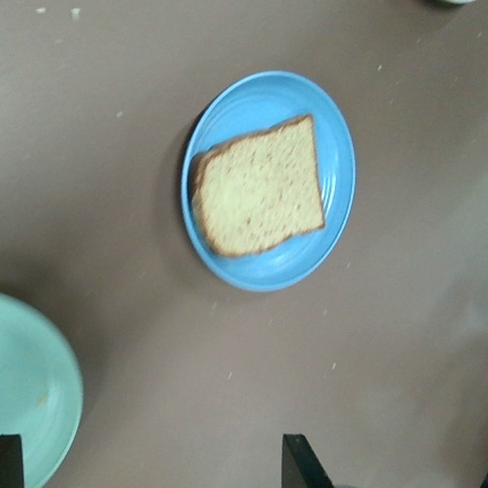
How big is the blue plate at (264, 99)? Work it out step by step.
Physical span ≈ 20.1 cm
Edge pixels: (267, 72), (267, 289)
Span in pixels = 289 - 72 = 217 px
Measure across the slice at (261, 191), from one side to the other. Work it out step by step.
Physical span ≈ 10.8 cm
Edge pixels: (242, 136), (280, 243)
Span in pixels = √((280 - 242)² + (243 - 136)²) = 114 px
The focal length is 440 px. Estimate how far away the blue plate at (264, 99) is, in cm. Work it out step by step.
Depth = focal length · physical span / span in pixels = 440 · 20.1 / 217 = 40.8 cm
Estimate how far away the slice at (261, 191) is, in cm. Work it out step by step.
Depth = focal length · physical span / span in pixels = 440 · 10.8 / 114 = 41.7 cm
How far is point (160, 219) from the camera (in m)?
0.394
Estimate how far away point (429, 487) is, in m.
0.685
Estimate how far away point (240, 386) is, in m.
0.473
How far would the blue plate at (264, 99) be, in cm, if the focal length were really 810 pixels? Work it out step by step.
Depth = focal length · physical span / span in pixels = 810 · 20.1 / 217 = 75.0 cm
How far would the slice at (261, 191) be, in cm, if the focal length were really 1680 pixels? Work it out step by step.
Depth = focal length · physical span / span in pixels = 1680 · 10.8 / 114 = 159.2 cm
